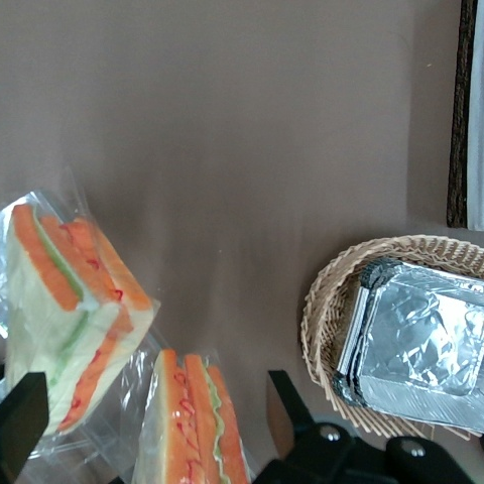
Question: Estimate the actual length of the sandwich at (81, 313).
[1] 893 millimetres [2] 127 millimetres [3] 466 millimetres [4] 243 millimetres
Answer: 2

